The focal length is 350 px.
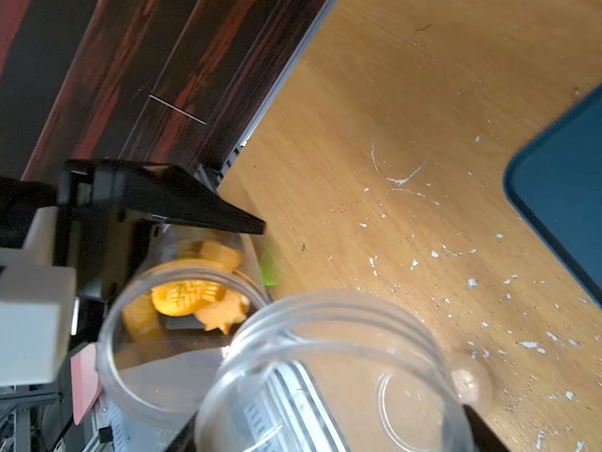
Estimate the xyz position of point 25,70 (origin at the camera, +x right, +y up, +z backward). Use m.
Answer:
(-0.395, 0.208, -0.531)

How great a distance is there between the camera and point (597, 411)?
0.264m

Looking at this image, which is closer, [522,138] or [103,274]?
[103,274]

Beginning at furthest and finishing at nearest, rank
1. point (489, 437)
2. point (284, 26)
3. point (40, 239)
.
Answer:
point (284, 26) > point (40, 239) > point (489, 437)

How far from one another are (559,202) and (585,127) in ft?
0.228

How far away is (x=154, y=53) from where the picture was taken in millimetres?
589

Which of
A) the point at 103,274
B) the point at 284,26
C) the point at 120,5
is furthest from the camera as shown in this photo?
the point at 284,26

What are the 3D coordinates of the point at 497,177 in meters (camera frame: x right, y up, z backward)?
(0.209, 0.048, -0.352)

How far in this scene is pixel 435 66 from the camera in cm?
42.8

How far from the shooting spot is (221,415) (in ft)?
0.261

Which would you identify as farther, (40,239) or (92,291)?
(92,291)

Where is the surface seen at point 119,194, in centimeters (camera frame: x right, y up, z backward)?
(-9.0, 1.5, -18.1)

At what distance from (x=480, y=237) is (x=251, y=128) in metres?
0.493

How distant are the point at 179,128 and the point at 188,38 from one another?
154 millimetres

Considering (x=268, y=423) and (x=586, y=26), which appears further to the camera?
(x=586, y=26)

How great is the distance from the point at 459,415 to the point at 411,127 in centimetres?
40.9

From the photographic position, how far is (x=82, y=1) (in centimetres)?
51.2

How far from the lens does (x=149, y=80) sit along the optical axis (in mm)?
611

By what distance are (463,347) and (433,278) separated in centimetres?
7.3

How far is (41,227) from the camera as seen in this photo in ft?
0.533

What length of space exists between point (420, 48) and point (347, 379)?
0.474 meters

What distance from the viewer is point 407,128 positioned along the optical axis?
0.438 metres

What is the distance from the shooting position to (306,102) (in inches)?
22.69
